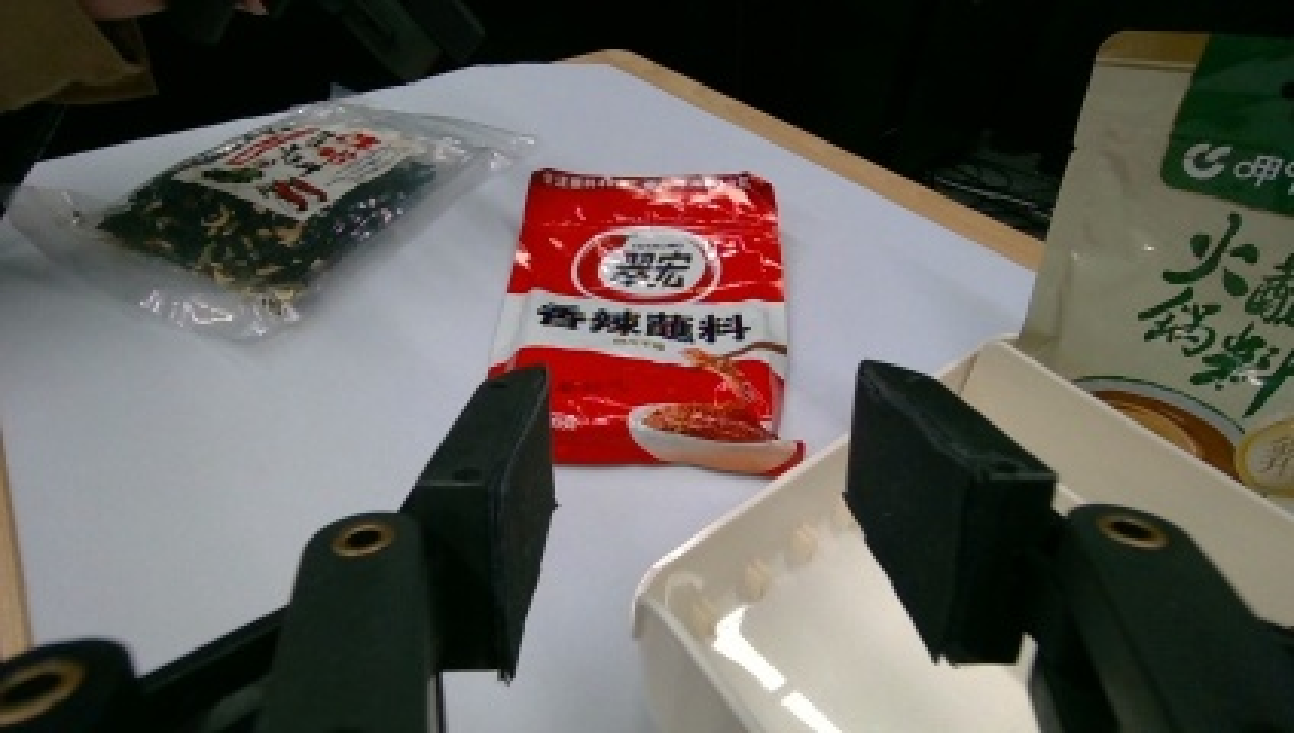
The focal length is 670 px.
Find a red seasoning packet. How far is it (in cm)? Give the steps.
Position in the image: (645, 303)
Opposite edges: (503, 317), (786, 326)
Size in the image = sqrt((786 - 503)^2 + (326 - 317)^2) = 283 px
True size: about 15.1 cm
Distance from the camera = focal length * true size / size in the image = 670 * 15.1 / 283 = 35.7 cm
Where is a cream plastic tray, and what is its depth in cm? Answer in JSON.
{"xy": [779, 645], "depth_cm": 23.2}
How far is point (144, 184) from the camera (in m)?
0.41
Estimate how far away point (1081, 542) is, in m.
0.06
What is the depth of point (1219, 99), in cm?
20.6
